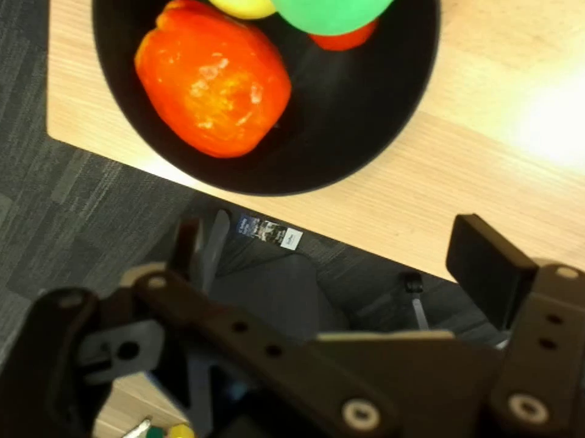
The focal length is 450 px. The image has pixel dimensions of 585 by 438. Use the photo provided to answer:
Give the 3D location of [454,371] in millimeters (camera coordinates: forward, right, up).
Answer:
(87, 30, -29)

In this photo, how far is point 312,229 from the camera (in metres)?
0.369

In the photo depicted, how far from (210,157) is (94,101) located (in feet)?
0.386

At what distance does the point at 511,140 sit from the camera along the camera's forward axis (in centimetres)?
30.9

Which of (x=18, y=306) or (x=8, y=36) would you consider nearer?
(x=8, y=36)

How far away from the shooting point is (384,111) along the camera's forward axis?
10.25 inches

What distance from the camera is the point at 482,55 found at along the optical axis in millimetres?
279

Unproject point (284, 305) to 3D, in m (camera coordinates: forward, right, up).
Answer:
(1.300, -0.025, -0.251)

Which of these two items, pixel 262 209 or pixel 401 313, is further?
pixel 401 313

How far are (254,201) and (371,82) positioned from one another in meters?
0.133

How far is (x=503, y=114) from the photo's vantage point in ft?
0.980

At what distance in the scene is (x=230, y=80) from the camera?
235 mm

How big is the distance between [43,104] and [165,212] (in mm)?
498

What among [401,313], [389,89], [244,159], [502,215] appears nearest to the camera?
[389,89]

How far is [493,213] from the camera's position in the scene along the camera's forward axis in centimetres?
34.3

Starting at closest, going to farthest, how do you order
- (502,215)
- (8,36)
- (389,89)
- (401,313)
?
(389,89), (502,215), (8,36), (401,313)

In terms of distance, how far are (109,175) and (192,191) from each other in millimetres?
284

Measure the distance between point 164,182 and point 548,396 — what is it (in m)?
1.439

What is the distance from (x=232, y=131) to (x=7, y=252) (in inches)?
72.83

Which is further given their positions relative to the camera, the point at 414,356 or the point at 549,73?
the point at 549,73

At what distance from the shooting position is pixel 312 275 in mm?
1521

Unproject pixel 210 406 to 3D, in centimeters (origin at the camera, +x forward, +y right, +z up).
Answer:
(9.5, -1.8, -4.0)

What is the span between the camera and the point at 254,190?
27.2cm
